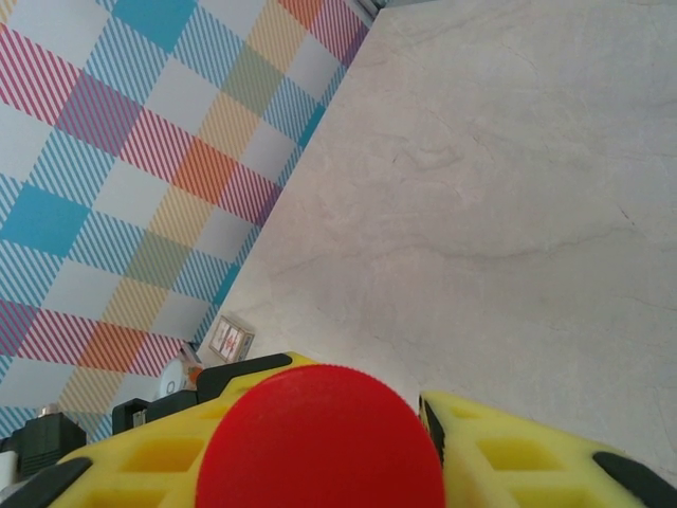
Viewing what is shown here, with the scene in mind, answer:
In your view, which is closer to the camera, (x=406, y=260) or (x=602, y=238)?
(x=602, y=238)

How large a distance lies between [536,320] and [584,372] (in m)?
0.057

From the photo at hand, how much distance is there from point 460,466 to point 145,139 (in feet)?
2.244

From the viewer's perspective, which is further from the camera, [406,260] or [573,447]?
[406,260]

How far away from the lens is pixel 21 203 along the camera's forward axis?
57.1cm

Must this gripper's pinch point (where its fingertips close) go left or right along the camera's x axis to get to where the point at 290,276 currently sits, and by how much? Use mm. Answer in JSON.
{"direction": "left", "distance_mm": 68}

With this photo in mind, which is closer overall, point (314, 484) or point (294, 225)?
point (314, 484)

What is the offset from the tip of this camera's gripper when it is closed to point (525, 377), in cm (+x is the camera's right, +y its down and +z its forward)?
(16.8, 7.3, 27.2)

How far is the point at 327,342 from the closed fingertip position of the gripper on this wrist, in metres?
0.454

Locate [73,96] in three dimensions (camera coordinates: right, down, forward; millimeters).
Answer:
(-357, -217, 564)

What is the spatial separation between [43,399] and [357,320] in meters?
0.552

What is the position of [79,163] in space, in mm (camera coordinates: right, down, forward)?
(-367, -133, 596)

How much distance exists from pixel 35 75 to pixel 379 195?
475 mm

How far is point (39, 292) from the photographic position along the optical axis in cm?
62.2

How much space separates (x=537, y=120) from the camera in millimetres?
442

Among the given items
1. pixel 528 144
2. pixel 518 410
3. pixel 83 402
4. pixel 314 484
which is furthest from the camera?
pixel 83 402

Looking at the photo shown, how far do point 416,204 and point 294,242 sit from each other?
22.4 centimetres

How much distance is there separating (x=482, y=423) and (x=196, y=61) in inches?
27.48

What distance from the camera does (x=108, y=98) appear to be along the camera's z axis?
589 mm

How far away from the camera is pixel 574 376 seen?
0.339 metres

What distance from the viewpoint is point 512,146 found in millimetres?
453

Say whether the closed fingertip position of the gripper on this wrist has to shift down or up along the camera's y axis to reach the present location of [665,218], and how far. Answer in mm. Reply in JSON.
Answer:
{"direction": "up", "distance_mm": 65}

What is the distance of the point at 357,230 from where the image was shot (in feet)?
1.891

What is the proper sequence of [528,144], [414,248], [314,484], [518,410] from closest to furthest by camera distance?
[314,484] < [518,410] < [528,144] < [414,248]

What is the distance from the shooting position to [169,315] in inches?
29.95

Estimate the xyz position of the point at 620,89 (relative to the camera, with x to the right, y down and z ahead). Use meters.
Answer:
(0.274, -0.158, 0.393)

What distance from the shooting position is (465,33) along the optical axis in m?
0.562
